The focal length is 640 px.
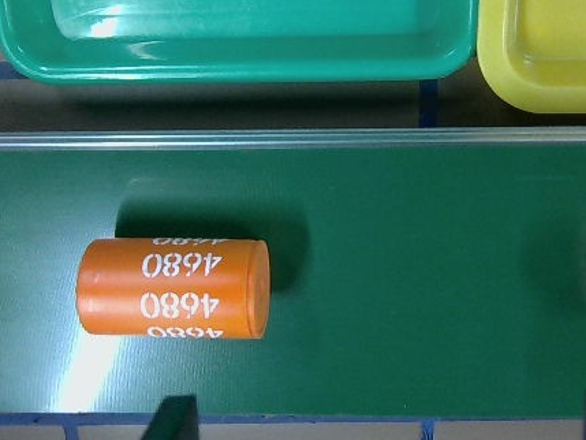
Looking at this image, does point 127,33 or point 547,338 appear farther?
point 127,33

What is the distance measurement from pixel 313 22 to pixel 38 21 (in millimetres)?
147

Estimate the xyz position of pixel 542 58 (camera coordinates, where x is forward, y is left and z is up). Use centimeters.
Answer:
(32.7, -13.4, 8.7)

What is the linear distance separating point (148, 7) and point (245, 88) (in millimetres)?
67

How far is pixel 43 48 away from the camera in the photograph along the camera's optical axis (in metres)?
0.344

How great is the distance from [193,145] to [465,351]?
0.170 m

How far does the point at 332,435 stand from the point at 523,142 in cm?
25.2

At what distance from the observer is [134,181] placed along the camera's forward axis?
31.0cm

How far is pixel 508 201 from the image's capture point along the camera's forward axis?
29.3cm

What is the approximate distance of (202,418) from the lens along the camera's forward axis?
0.444 m

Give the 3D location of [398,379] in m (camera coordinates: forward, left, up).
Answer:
(0.333, -0.055, -0.083)

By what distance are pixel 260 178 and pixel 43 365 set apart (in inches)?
6.28

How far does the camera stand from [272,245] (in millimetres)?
315

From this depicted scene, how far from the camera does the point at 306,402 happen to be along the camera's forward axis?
1.129 ft

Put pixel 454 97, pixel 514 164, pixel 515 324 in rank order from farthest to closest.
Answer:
pixel 454 97, pixel 515 324, pixel 514 164

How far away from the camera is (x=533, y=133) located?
0.946 ft

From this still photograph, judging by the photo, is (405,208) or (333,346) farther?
(333,346)

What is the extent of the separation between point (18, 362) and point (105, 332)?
0.080 meters

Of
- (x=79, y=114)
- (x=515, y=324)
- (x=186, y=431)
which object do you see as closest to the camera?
(x=186, y=431)

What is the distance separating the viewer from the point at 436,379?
0.331m

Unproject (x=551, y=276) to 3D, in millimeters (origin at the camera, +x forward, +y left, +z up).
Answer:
(304, -126, -28)

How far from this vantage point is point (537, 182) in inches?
11.34

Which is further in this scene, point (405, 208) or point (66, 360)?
point (66, 360)
